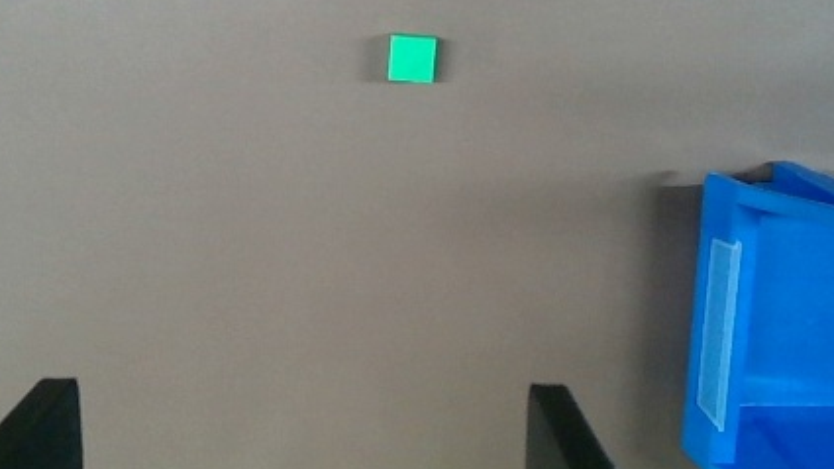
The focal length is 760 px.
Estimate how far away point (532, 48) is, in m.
0.620
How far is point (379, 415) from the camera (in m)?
0.693
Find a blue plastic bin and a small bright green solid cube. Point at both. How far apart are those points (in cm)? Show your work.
Blue plastic bin: pixel (833, 320), depth ≈ 65.1 cm
Small bright green solid cube: pixel (415, 55), depth ≈ 59.3 cm
Difference in the image plane ≈ 42.8 cm
Depth difference = 65.1 - 59.3 = 5.8 cm
Straight-line distance = √(difference in the image plane² + depth difference²) = √(42.8² + 5.8²) = 43.2 cm
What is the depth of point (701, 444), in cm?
62.0
